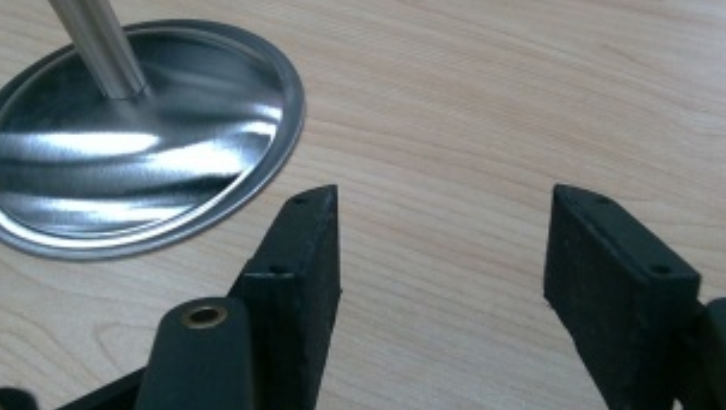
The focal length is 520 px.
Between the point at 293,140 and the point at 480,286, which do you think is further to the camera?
the point at 293,140

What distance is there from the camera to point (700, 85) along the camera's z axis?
9.43 inches

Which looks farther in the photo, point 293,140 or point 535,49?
point 535,49

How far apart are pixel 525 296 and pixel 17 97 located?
0.237m

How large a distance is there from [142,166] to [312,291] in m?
0.162

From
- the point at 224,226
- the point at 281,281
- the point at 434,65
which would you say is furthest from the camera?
the point at 434,65

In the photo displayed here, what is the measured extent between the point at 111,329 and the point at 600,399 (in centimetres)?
16.2

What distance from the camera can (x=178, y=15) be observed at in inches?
11.43

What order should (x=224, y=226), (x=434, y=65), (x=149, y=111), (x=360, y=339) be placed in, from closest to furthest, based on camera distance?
1. (x=360, y=339)
2. (x=224, y=226)
3. (x=149, y=111)
4. (x=434, y=65)

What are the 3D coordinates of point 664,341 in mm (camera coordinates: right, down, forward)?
(42, 19, 70)

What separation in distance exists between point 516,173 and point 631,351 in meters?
0.147

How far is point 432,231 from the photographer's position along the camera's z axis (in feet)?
0.654

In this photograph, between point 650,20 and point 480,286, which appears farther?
point 650,20

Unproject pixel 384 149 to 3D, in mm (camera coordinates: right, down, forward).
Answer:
(10, -24, 225)

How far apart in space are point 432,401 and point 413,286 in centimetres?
4.0

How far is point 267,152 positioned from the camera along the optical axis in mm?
222

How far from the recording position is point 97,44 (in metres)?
0.205

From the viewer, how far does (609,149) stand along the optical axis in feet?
0.717

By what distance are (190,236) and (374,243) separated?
0.231 feet

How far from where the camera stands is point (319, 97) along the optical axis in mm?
247

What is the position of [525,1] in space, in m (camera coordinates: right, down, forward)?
(0.093, -0.116, 0.286)

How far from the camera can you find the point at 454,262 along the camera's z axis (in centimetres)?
19.1

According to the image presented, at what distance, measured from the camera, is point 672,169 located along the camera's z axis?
0.211m
